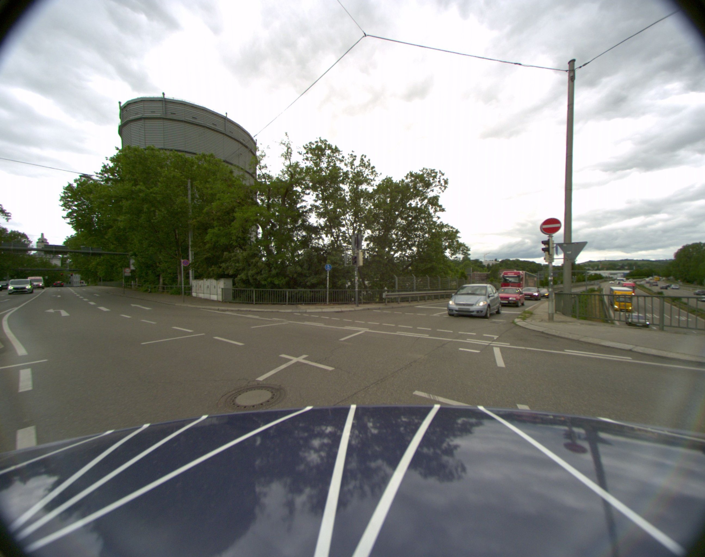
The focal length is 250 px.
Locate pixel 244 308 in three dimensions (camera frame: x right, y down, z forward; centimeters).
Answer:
(-640, 162, 1453)

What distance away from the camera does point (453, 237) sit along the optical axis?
95.6 feet

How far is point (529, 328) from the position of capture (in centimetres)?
847

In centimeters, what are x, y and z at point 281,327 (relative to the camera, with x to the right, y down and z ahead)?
(-276, 175, 949)

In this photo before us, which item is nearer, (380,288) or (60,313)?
(60,313)

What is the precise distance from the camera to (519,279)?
36500 mm

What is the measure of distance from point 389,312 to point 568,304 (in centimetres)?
807

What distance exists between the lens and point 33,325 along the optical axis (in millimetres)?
10030

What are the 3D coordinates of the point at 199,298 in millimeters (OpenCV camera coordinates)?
(-12632, 1435, 20274)

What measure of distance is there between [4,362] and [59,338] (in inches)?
111

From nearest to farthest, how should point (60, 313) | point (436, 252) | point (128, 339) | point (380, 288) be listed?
point (128, 339) < point (60, 313) < point (380, 288) < point (436, 252)

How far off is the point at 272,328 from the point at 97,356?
4542 millimetres

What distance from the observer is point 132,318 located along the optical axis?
38.4 feet

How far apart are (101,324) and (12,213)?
124 ft

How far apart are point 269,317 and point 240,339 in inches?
189

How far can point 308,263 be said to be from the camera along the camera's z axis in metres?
16.7

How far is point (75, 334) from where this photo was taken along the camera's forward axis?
324 inches

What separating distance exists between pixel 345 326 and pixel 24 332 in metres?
11.1

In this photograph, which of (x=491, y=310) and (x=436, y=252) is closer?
(x=491, y=310)

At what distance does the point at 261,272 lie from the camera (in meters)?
16.4

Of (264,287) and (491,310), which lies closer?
(491,310)

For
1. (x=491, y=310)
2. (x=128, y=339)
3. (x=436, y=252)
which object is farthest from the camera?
(x=436, y=252)

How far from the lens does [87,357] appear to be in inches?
222
